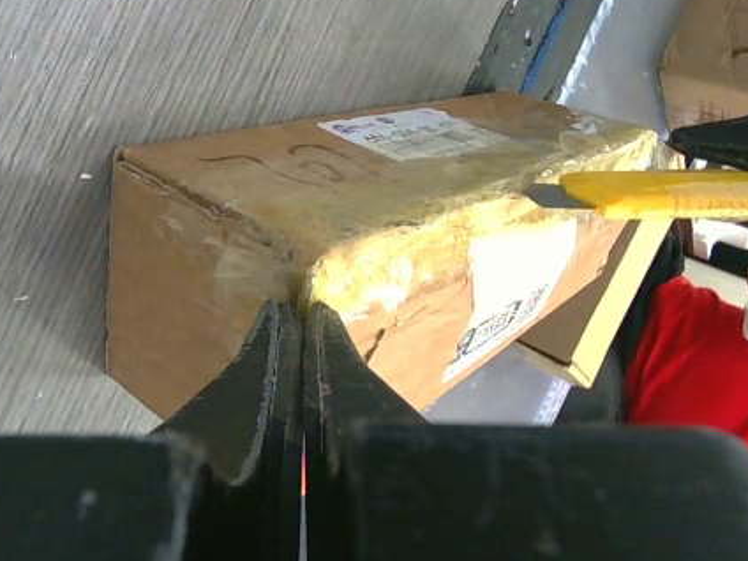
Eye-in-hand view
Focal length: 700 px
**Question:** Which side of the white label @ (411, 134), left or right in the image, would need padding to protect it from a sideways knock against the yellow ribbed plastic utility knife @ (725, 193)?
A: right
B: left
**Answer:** A

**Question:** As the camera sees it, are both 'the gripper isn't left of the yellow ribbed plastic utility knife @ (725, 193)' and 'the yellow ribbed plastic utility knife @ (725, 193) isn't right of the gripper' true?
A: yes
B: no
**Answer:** B

